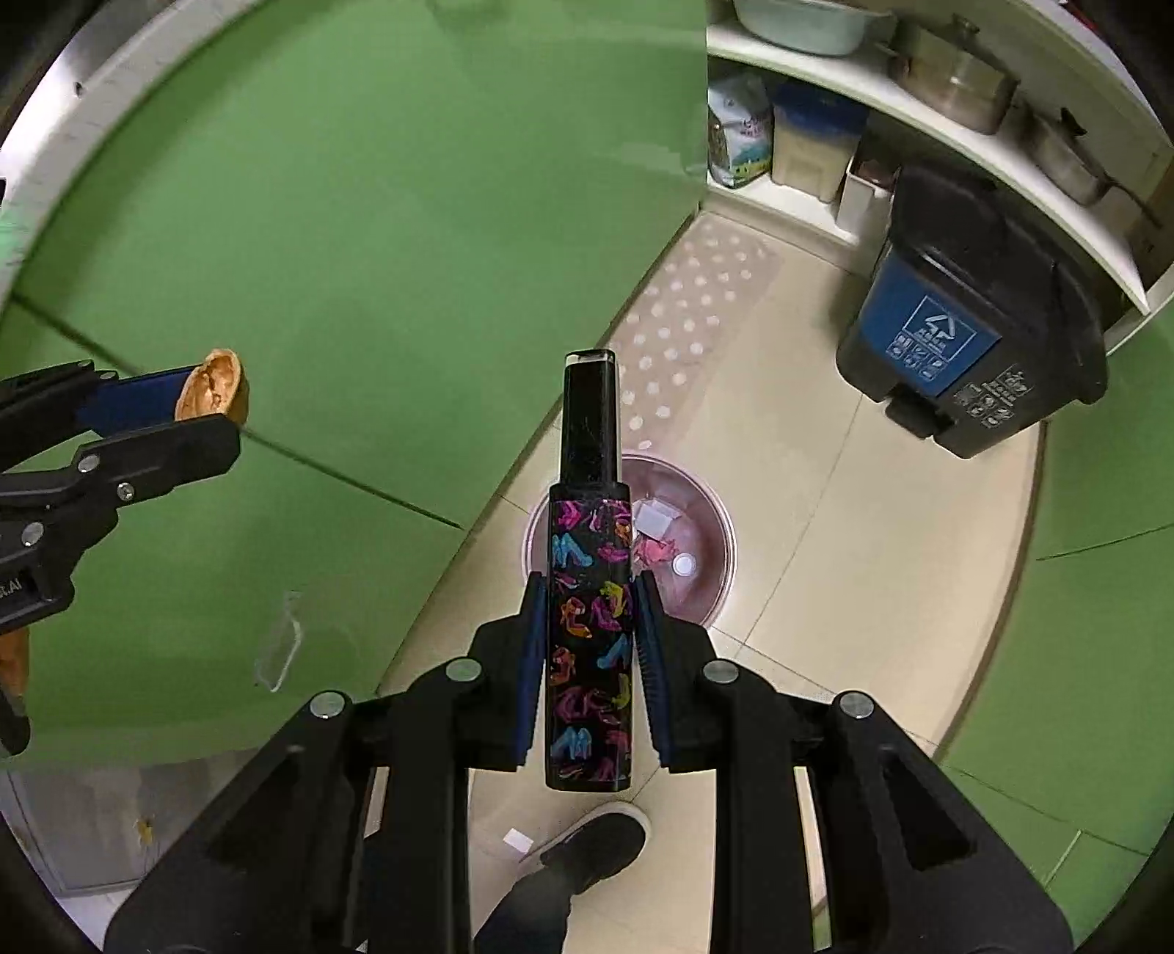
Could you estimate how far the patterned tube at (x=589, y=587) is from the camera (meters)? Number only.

0.109

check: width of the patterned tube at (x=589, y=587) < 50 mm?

Yes

